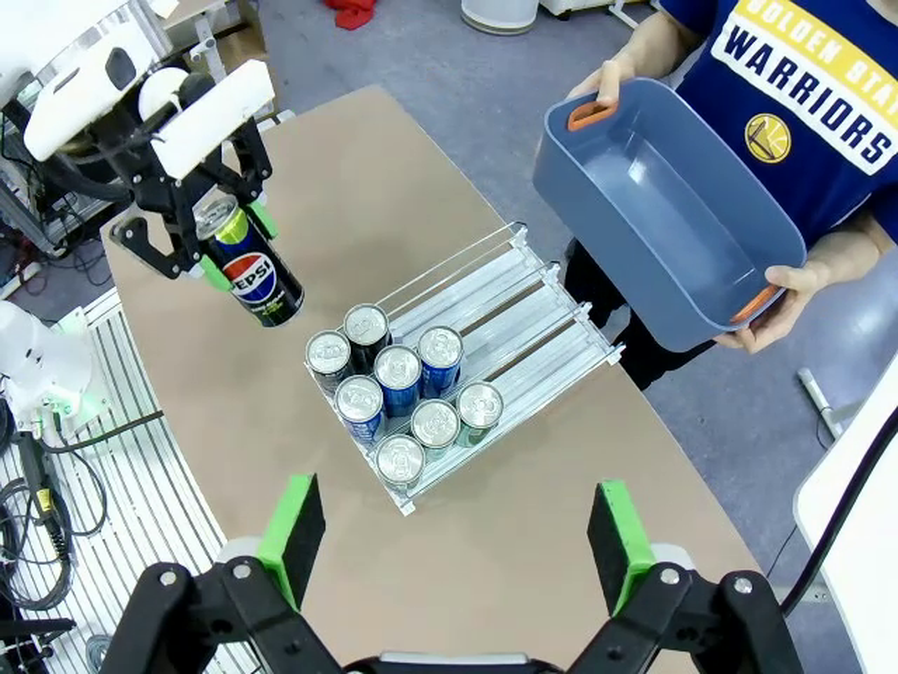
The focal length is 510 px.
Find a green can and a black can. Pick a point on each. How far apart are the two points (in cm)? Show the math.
Green can: at (479, 403), depth ≈ 53.7 cm
Black can: at (235, 245), depth ≈ 35.3 cm
Difference in the image plane ≈ 23.6 cm
Depth difference = 53.7 − 35.3 = 18.4 cm
Total distance = √(difference in the image plane² + depth difference²) = √(23.6² + 18.4²) = 29.9 cm
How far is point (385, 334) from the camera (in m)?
0.57
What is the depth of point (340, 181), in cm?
79.1
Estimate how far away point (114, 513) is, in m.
0.70
